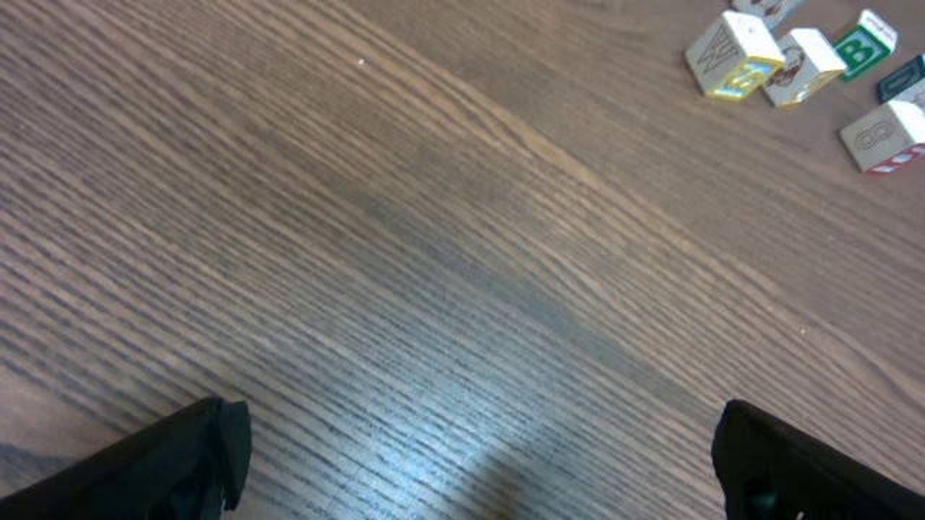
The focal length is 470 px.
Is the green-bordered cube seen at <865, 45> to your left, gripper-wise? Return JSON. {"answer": false}
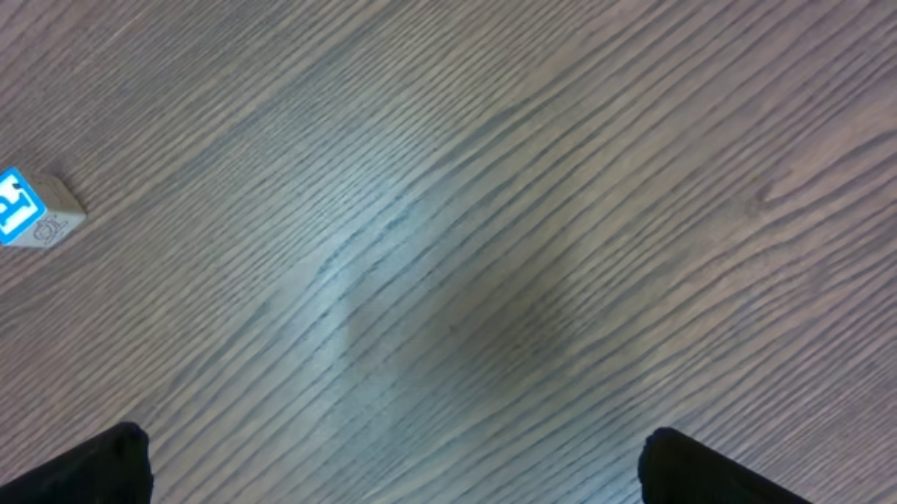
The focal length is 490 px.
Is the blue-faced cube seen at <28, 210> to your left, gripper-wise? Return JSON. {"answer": true}
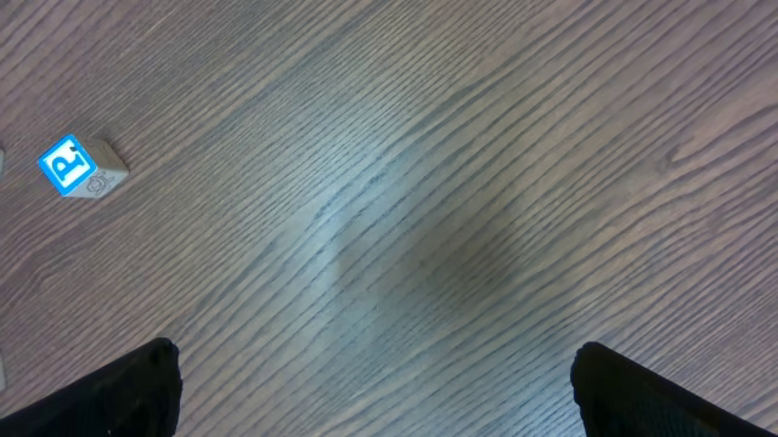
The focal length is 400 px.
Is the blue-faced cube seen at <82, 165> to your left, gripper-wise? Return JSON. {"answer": true}
